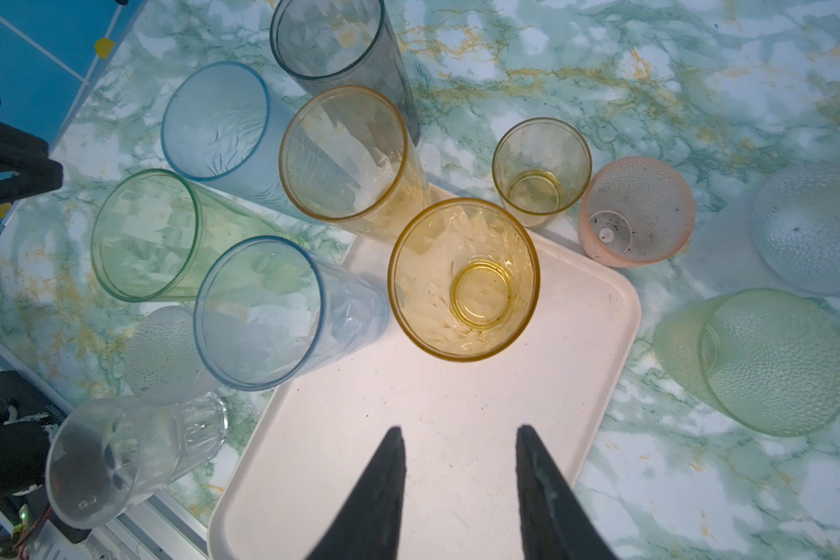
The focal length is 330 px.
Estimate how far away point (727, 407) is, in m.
0.19
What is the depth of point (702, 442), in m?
0.27
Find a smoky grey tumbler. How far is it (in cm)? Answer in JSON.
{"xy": [328, 27], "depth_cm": 26.1}
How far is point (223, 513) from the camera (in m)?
0.31
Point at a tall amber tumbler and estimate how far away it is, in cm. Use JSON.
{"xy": [465, 280], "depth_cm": 31.5}
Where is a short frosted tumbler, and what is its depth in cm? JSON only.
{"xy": [163, 350], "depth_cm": 27.0}
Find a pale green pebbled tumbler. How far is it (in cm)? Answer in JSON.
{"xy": [774, 361], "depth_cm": 19.0}
